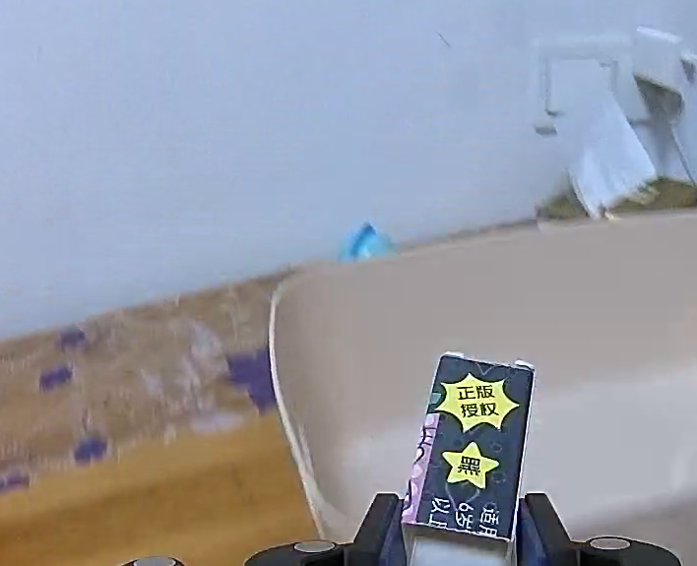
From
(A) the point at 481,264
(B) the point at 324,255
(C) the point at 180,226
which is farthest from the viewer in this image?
(B) the point at 324,255

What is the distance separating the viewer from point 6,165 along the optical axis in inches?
21.85

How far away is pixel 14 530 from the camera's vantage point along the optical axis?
39.5 cm

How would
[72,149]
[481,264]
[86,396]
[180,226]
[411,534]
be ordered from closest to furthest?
[411,534], [481,264], [86,396], [72,149], [180,226]

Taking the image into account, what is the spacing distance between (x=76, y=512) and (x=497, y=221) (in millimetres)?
476

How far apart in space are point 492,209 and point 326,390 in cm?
35.8

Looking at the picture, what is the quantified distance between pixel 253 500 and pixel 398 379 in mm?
109

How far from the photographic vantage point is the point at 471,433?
0.15 m

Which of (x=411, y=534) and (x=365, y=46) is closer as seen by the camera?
(x=411, y=534)

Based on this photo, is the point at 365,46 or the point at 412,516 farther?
the point at 365,46

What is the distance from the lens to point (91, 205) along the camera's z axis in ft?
1.94

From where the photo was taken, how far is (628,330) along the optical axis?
1.424 ft

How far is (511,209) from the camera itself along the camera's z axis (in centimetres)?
70.8

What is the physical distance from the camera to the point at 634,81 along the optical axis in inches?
26.62

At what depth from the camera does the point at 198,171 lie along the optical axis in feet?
1.99

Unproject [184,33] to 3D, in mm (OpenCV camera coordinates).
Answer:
(-135, -198, 555)

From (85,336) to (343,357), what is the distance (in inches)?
11.51

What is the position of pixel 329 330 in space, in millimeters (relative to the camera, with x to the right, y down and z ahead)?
(-10, 25, 393)

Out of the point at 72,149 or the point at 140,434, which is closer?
the point at 140,434

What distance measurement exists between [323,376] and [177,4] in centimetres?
33.1

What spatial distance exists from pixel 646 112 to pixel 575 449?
1.431 ft

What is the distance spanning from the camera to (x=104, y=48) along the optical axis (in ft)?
1.78

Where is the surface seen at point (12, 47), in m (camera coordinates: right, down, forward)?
(-0.270, -0.187, 0.518)
